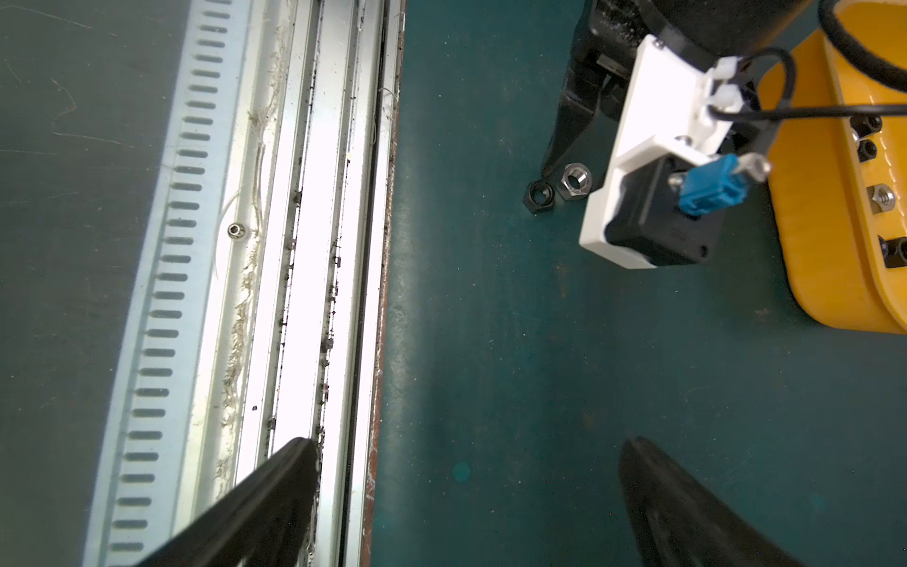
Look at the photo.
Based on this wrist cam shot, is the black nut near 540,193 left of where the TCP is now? no
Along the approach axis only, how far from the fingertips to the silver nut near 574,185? 20 cm
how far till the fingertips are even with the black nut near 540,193 19 cm
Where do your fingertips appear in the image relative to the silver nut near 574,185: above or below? below
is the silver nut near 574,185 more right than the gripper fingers yes
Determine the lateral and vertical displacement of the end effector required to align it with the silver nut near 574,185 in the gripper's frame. right by 9 cm / up by 3 cm
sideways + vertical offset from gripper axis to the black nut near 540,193 right by 6 cm / up by 3 cm
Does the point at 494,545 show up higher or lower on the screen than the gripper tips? lower
